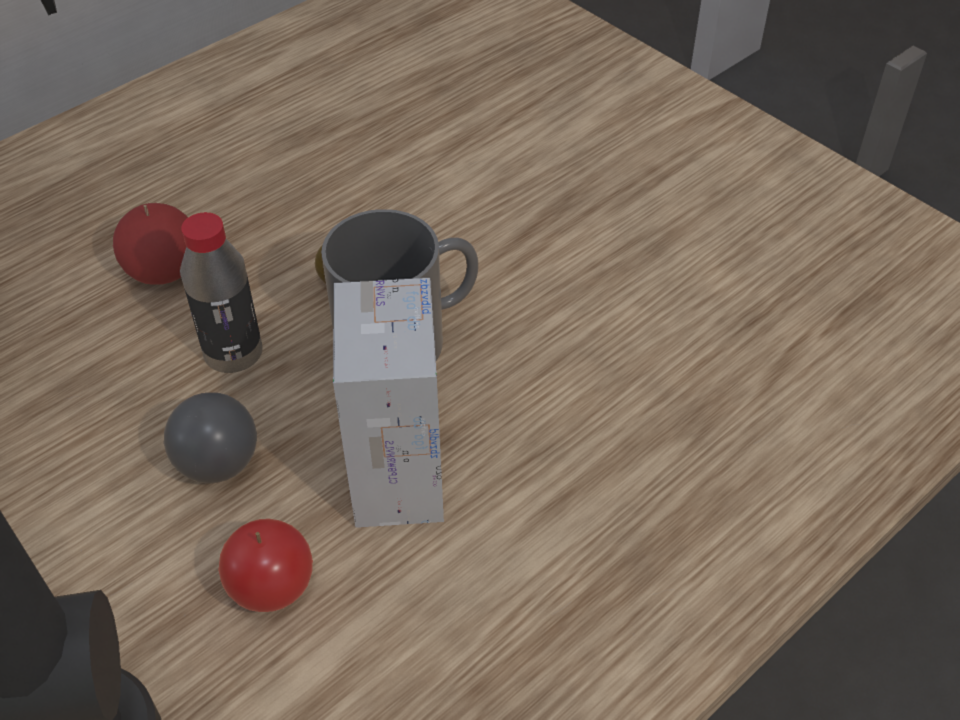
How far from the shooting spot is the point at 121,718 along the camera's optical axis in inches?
27.81

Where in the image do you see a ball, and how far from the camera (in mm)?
[210, 437], 817 mm

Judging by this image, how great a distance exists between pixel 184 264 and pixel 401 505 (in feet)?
0.80

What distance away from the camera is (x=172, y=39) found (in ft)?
4.36

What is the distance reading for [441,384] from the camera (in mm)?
926

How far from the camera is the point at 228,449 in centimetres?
82.3

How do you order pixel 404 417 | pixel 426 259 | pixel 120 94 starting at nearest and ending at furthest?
pixel 404 417, pixel 426 259, pixel 120 94

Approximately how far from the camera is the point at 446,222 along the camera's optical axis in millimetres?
1052

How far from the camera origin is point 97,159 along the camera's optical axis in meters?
1.11

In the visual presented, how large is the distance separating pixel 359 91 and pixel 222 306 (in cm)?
39.1

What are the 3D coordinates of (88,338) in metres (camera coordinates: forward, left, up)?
(0.960, 0.324, 0.018)

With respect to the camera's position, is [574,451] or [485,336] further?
[485,336]

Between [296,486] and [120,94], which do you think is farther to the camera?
[120,94]

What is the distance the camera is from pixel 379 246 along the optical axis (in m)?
0.93

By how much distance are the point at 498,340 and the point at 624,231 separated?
0.574 ft

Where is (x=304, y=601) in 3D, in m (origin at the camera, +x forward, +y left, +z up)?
(0.798, 0.121, -0.166)

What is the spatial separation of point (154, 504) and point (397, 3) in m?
0.68

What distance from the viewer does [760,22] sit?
2683mm

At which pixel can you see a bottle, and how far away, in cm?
[219, 296], 87.0 cm
